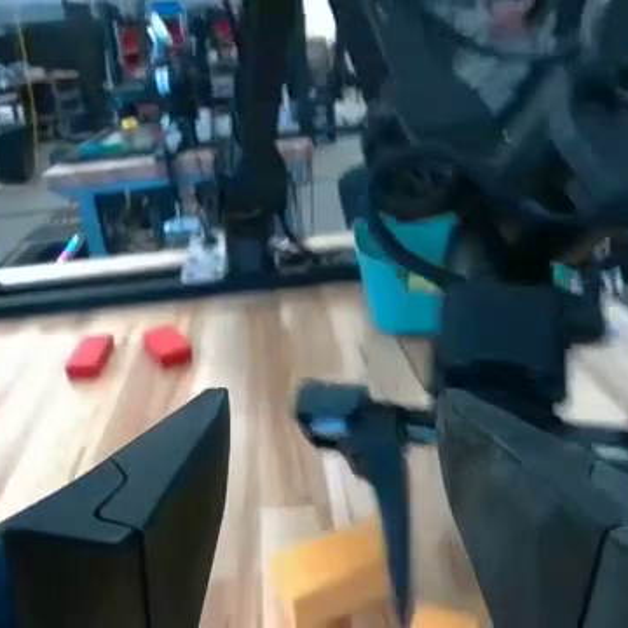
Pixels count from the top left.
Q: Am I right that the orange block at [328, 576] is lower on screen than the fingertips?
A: Yes.
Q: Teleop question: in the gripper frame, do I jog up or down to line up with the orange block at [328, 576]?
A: Down.
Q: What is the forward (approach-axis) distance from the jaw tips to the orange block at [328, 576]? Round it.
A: ~11 centimetres.
